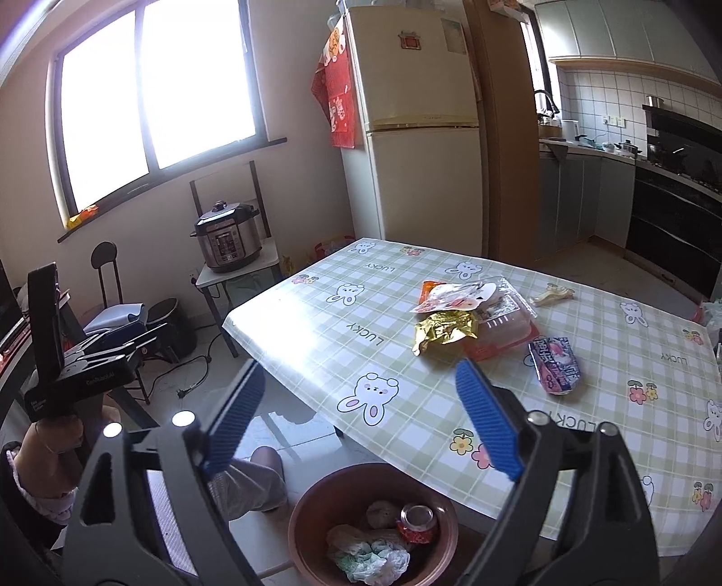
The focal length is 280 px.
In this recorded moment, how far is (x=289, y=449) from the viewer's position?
82.3 cm

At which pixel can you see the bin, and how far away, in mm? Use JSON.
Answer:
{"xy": [316, 510], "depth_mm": 372}

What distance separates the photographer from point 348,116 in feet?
3.067

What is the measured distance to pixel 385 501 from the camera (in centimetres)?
43.6

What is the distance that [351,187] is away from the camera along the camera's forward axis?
4.115ft

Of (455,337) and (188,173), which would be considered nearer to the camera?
(455,337)

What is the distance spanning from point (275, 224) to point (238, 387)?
4.828 feet

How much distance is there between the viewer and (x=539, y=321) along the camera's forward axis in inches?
18.87

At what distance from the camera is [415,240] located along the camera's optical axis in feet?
3.417

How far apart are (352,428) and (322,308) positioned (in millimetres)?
333

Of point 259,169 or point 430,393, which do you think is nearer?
point 430,393

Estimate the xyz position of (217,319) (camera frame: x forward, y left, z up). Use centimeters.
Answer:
(116.4, 66.8, -14.1)

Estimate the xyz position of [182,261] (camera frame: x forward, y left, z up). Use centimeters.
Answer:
(132.2, 99.8, 15.6)

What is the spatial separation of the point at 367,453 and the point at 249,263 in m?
0.889

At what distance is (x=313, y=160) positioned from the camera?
135.9 cm

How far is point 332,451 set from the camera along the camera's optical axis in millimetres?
801

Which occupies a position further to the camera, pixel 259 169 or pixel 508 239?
pixel 259 169

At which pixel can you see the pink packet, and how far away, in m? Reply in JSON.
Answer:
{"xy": [557, 365], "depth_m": 0.354}

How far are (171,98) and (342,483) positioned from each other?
183.0 centimetres
